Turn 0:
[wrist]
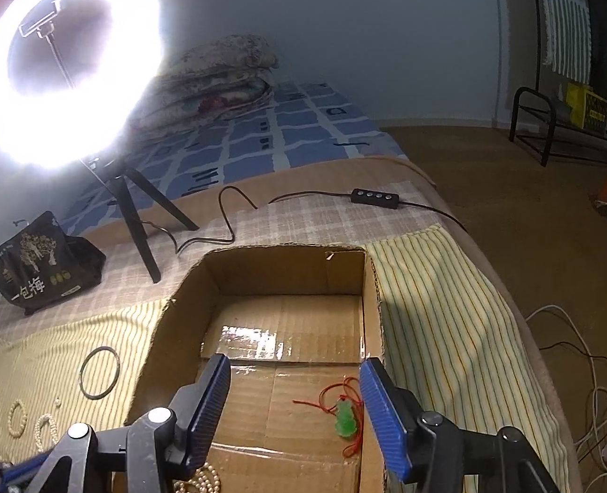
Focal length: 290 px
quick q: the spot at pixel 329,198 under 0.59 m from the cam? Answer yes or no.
yes
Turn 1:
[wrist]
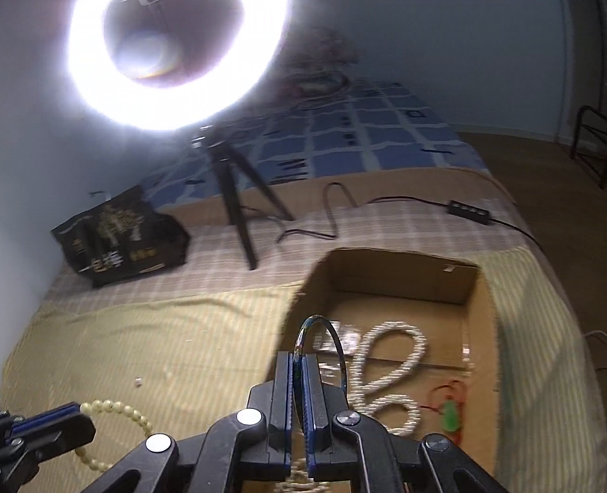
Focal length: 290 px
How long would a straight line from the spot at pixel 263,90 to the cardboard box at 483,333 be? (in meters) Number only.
1.051
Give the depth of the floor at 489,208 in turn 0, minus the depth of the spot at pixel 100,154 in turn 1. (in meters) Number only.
0.213
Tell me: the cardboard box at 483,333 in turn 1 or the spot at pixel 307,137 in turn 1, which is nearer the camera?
cardboard box at 483,333 in turn 1
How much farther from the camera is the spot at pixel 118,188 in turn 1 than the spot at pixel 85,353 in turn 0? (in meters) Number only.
0.514
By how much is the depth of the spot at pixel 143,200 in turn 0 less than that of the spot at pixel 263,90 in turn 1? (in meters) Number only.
0.377
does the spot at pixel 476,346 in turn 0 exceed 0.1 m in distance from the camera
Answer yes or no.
yes
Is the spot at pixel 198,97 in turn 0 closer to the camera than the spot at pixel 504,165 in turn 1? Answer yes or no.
yes
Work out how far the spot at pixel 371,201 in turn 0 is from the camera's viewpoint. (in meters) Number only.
0.408
